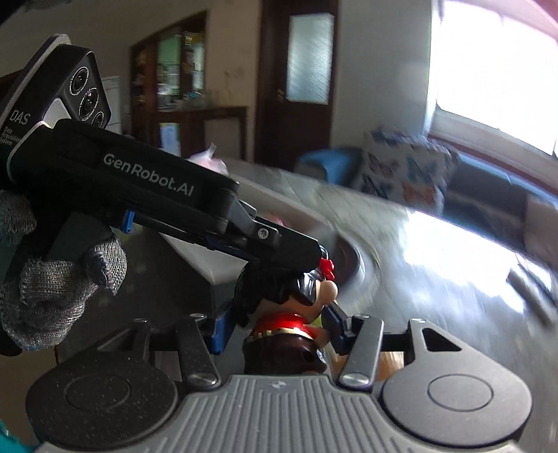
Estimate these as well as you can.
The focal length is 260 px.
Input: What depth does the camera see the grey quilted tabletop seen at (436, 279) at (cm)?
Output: 36.1 centimetres.
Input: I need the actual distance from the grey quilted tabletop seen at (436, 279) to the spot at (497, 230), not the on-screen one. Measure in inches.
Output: 60.1 inches.
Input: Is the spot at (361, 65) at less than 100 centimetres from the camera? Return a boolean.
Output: False
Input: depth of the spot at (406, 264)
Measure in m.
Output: 0.394 metres.
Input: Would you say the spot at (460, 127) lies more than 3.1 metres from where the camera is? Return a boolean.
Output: False
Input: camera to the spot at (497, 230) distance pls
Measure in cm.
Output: 128.1 centimetres.
